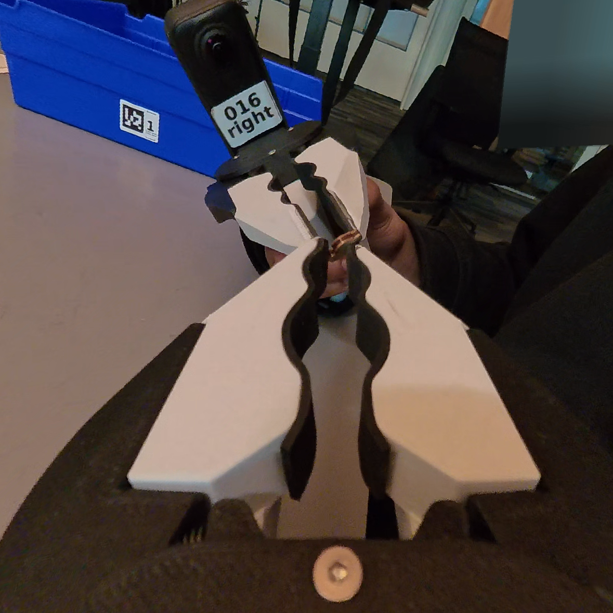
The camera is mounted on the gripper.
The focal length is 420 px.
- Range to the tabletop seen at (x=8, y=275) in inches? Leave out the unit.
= 10.2
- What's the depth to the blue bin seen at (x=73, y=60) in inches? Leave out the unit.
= 16.0
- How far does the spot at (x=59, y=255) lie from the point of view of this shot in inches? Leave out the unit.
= 11.2
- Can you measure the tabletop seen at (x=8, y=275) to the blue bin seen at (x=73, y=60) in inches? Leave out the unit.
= 10.4
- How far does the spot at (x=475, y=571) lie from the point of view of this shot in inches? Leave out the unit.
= 2.0
